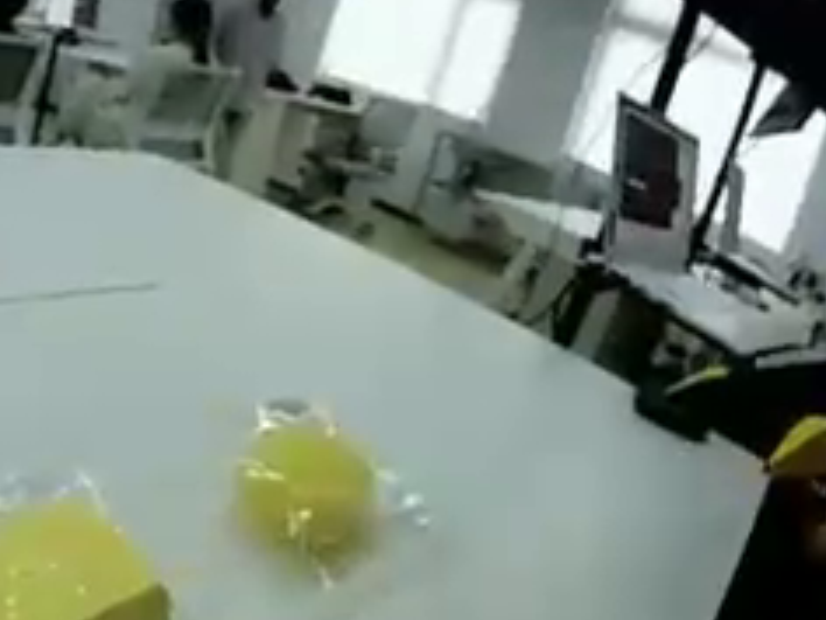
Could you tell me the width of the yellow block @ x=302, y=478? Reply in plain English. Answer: The estimated width of the yellow block @ x=302, y=478 is 7.3 centimeters.
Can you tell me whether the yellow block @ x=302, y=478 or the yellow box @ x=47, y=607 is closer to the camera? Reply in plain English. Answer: Of the yellow block @ x=302, y=478 and the yellow box @ x=47, y=607, the camera is closer to the yellow box.
